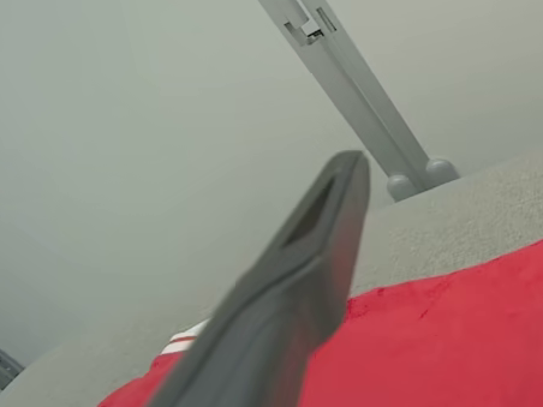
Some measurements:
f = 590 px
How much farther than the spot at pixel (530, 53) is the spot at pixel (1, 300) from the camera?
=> 28.4 inches
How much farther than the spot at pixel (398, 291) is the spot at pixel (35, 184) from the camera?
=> 28.7 inches
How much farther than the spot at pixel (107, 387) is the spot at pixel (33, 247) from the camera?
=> 25.2 inches
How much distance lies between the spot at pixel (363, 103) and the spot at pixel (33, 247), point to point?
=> 28.0 inches
